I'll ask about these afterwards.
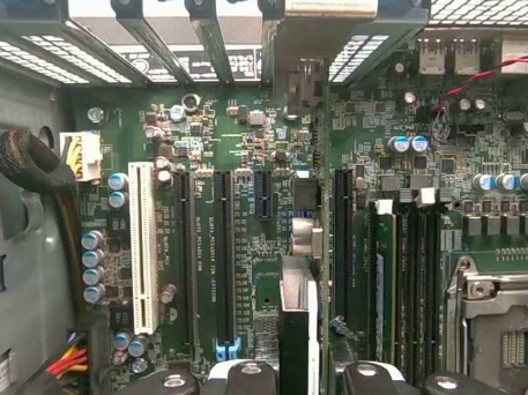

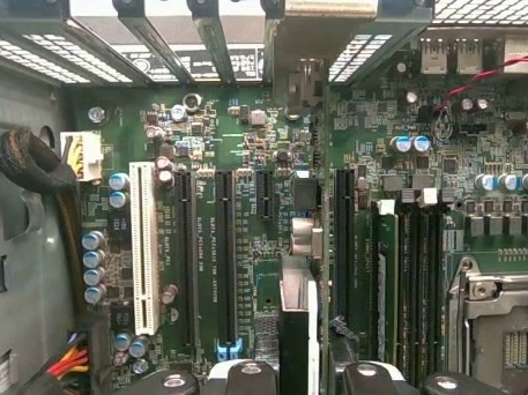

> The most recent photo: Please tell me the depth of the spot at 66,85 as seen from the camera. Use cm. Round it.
22
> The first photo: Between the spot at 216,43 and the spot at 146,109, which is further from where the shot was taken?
spot at 146,109
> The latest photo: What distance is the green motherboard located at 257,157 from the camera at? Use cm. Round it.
24
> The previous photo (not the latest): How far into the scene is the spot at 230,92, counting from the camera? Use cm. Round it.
23
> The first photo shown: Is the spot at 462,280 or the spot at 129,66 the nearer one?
spot at 129,66
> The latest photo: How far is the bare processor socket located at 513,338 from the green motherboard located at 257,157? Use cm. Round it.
17
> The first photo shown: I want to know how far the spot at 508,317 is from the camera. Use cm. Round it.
24
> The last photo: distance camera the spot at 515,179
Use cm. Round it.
23
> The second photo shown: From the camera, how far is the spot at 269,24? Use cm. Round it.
13
